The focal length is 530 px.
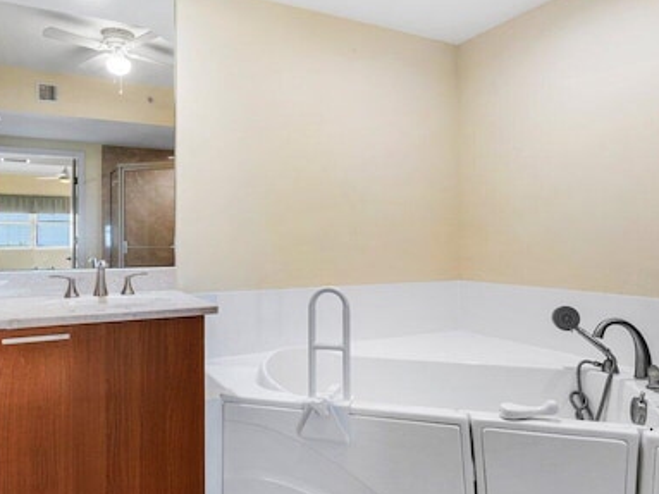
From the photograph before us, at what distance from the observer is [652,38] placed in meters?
2.33

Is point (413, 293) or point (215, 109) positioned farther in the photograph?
point (413, 293)

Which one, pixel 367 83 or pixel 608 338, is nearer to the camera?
pixel 608 338

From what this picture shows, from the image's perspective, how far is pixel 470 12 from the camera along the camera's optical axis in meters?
2.91

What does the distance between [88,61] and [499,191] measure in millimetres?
2238

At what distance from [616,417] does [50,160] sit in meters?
2.61

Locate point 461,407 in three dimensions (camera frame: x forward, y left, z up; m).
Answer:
(2.52, -0.63, -0.77)

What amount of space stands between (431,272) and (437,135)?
0.85 metres

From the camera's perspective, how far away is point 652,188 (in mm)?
2331

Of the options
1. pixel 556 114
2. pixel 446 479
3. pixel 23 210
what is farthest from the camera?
pixel 556 114

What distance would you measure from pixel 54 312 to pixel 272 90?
158 centimetres

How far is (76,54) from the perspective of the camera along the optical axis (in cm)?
238

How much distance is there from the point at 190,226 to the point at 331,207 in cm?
79

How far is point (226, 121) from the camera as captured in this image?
2.63 metres

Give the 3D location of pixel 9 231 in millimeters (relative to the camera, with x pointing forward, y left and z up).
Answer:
(2201, 1351, 63)

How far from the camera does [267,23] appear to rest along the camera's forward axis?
2.76 meters

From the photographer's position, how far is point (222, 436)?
6.64 feet

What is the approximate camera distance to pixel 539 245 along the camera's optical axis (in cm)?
283

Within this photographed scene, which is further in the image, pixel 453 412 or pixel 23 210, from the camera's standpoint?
pixel 23 210

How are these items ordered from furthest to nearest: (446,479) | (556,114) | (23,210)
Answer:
1. (556,114)
2. (23,210)
3. (446,479)

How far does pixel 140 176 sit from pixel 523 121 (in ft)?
6.65

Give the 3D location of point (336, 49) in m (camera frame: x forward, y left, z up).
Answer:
(2.95, -0.04, 1.09)

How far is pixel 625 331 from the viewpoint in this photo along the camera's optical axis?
239cm
